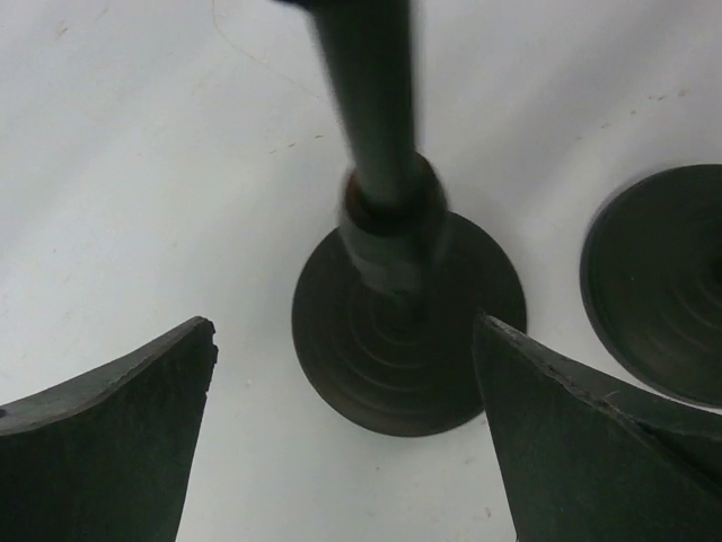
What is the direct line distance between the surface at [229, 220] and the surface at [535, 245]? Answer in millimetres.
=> 157mm
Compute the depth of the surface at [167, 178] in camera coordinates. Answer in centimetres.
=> 26.9cm
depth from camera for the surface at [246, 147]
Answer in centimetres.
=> 26.8cm
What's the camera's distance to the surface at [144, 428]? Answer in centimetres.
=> 9.7cm
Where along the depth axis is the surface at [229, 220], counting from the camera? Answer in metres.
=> 0.259m
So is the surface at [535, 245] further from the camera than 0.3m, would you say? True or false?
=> false
